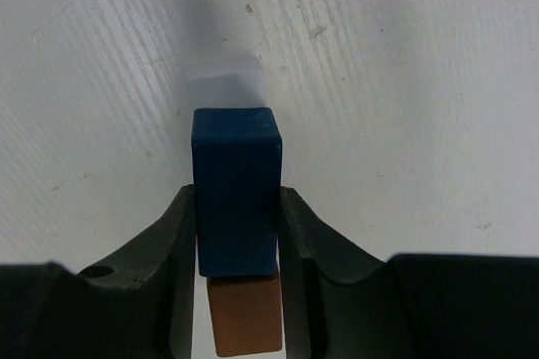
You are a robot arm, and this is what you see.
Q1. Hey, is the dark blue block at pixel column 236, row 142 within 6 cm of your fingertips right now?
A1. Yes.

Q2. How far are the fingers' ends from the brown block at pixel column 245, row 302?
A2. 4.6 cm.

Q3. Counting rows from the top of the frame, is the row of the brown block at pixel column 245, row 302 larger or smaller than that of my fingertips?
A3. Larger.

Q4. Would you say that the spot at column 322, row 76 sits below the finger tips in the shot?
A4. No.

